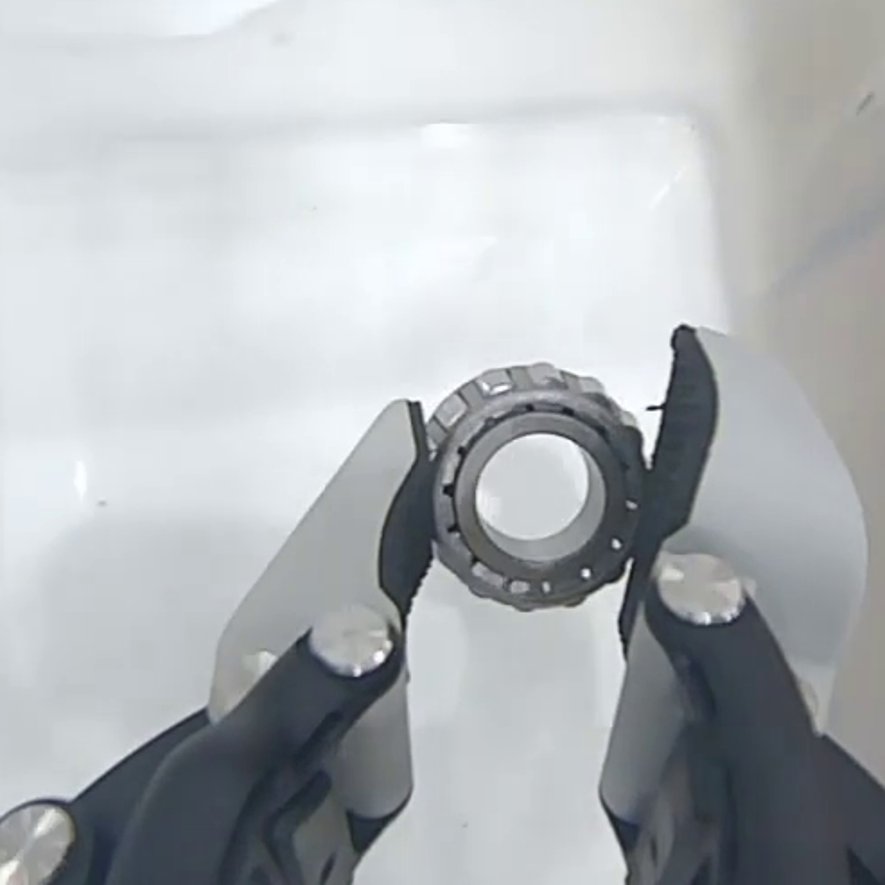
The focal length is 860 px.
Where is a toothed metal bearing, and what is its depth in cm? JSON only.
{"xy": [530, 575], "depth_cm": 12.0}
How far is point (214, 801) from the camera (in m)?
0.07
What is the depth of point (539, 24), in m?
0.16
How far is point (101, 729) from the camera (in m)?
0.17
